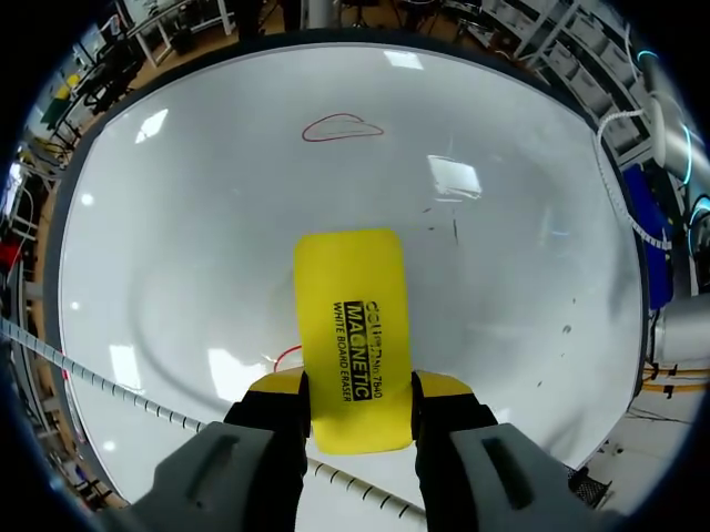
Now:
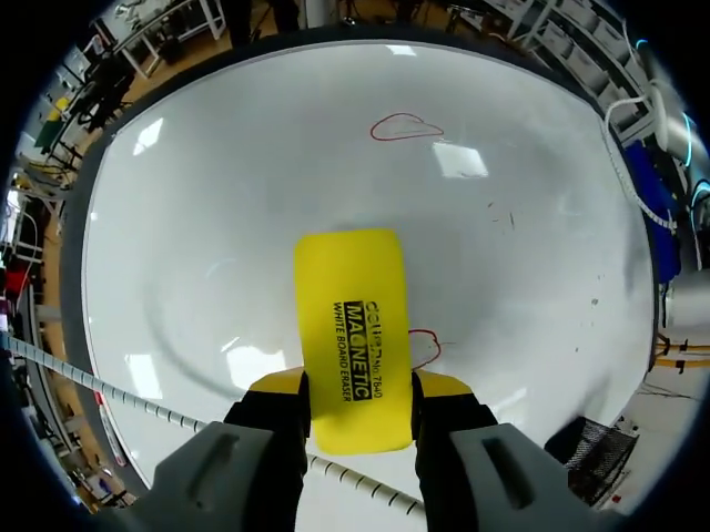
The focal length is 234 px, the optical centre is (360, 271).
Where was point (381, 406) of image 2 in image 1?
moved
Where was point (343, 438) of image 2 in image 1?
moved
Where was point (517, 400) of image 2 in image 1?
hidden
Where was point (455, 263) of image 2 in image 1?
hidden
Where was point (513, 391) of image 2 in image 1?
hidden
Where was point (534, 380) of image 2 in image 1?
hidden
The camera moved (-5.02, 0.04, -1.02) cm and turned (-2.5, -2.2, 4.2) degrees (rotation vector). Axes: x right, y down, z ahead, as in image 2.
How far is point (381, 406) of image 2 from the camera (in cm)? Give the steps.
Same point in image 1: it moved, so can't triangulate
Depth ≈ 9.1 cm
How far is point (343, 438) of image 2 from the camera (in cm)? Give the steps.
Same point in image 1: it moved, so can't triangulate
Depth ≈ 8.8 cm
